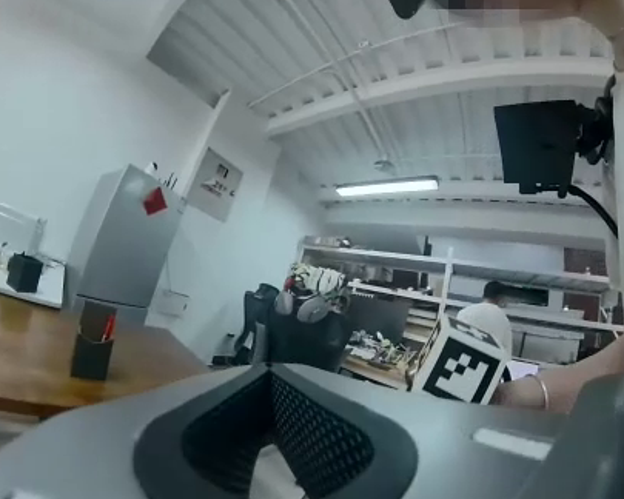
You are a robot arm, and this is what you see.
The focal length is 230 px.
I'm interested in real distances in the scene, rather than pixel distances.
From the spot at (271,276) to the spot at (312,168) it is six feet.
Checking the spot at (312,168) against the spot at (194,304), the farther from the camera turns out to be the spot at (312,168).
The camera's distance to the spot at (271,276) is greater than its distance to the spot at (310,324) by six feet.
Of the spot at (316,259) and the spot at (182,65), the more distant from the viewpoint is the spot at (316,259).
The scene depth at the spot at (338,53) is five feet.
